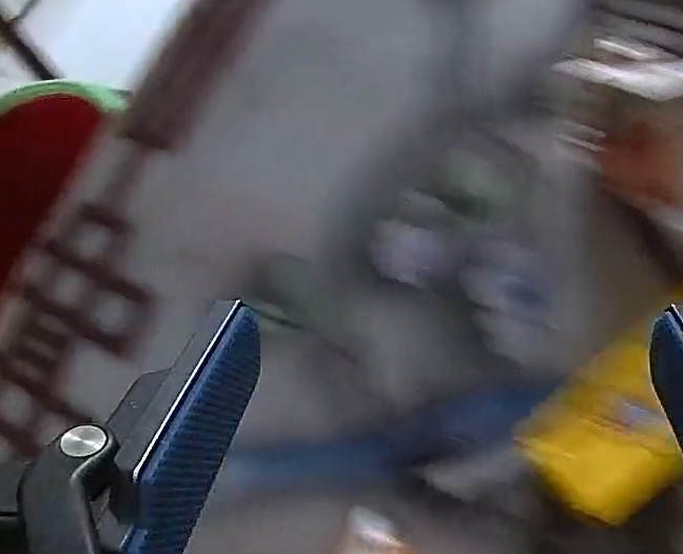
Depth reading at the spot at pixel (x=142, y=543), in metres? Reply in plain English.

Somewhere near 0.078 meters.

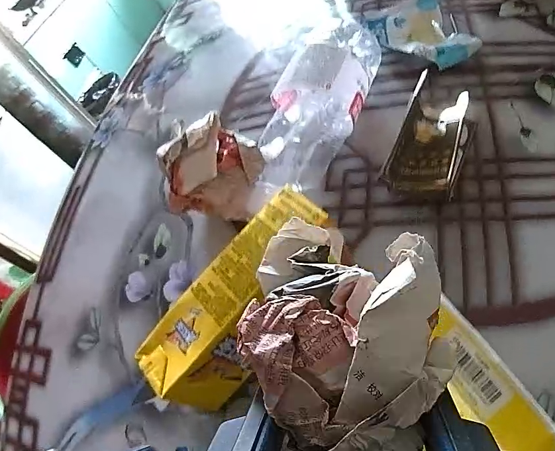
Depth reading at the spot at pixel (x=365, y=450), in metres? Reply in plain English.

Somewhere near 0.090 meters.

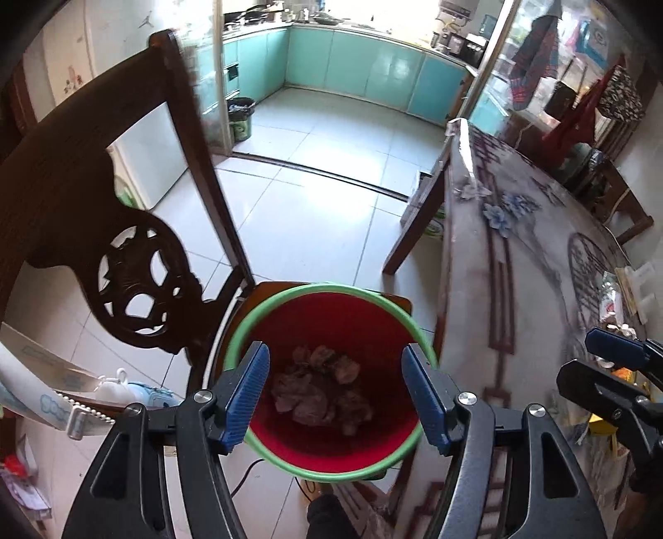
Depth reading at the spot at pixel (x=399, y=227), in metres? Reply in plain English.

Somewhere near 1.292 meters.

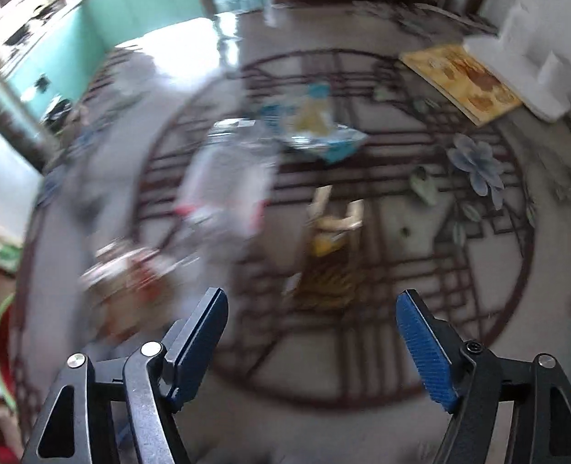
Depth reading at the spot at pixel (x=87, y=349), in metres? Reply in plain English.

Somewhere near 0.216 meters.

